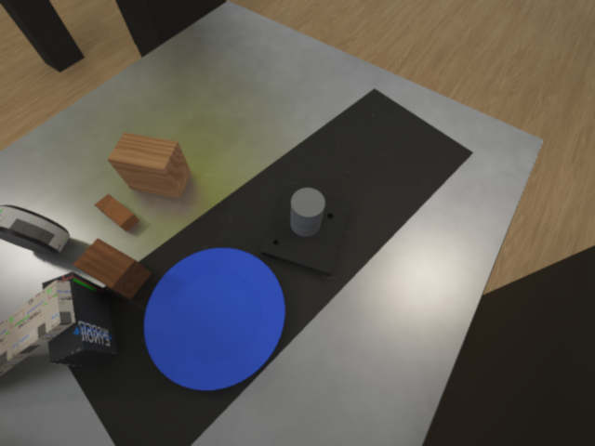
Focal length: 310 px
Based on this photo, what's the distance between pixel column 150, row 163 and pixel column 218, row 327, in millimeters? 245 mm
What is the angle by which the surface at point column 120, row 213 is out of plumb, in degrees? 90 degrees
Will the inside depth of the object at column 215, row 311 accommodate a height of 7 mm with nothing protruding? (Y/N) Y
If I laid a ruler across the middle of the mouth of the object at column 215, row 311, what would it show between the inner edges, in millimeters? 175 mm
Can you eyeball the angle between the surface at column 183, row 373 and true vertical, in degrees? 64 degrees
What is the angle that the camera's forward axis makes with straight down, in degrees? 28 degrees
